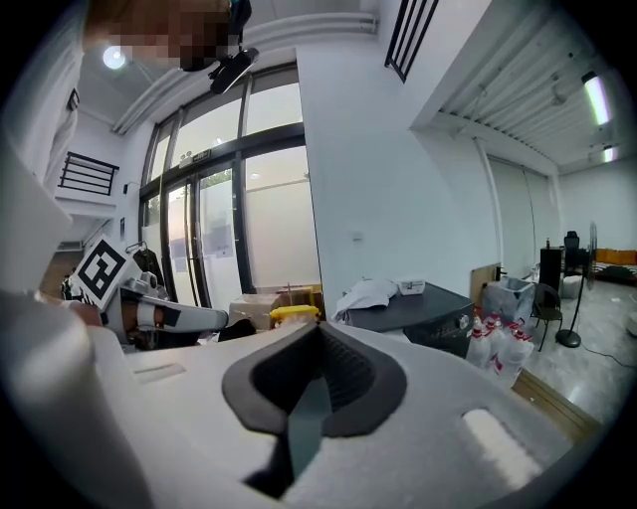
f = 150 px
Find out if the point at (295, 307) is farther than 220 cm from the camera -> Nope.
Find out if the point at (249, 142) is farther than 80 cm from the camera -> Yep.
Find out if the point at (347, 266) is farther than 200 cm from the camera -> Nope.
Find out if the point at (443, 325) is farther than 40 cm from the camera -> Yep.
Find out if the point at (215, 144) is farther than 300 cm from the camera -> Nope.
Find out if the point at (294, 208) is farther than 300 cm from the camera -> Nope.
